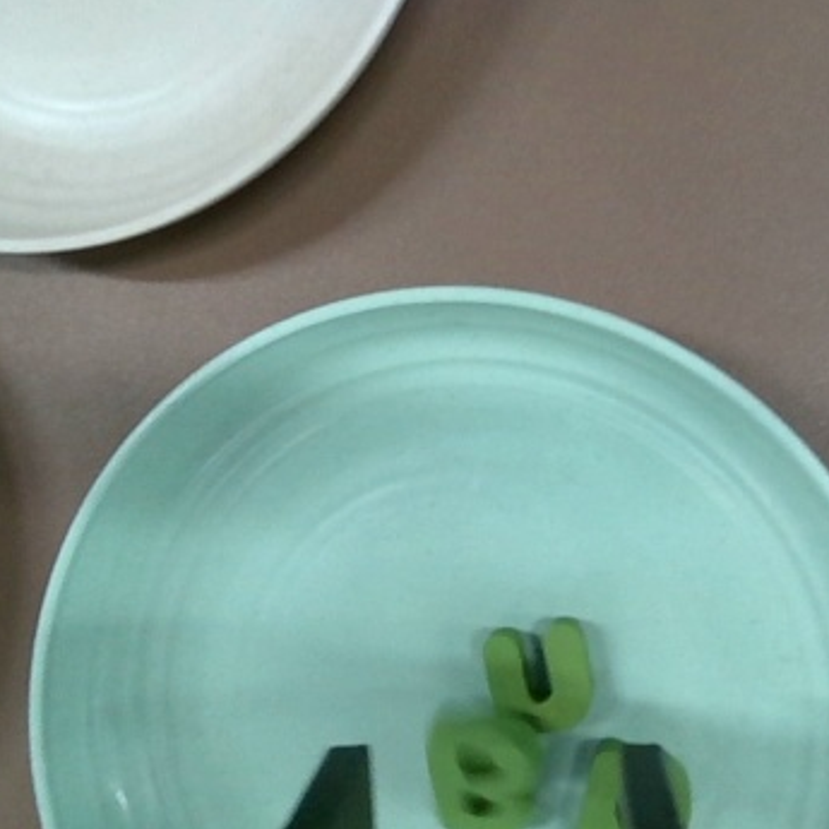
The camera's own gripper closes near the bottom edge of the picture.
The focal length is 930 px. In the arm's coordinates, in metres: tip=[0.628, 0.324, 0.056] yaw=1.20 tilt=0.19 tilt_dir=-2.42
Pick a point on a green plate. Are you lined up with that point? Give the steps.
Green plate: at (263, 520)
Where the gripper would land: (525, 736)
Error right in the image ≈ -0.067 m
Error up in the image ≈ 0.043 m
Image right, in the arm's axes = (cos(yaw), sin(yaw)) = (cos(1.20), sin(1.20)) = (0.362, 0.932)
Image up, in the arm's axes = (-sin(yaw), cos(yaw)) = (-0.932, 0.362)
Move = error right · image right + error up · image up = -0.067 · (0.362, 0.932) + 0.043 · (-0.932, 0.362) = (-0.064, -0.047) m
New position = tip + move = (0.628, 0.324) + (-0.064, -0.047) = (0.564, 0.277) m
Distance to move = √((-0.064)² + (-0.047)²) = 0.079 m
Lined up (within 0.02 m)? 0.079 ≥ 0.02, so no
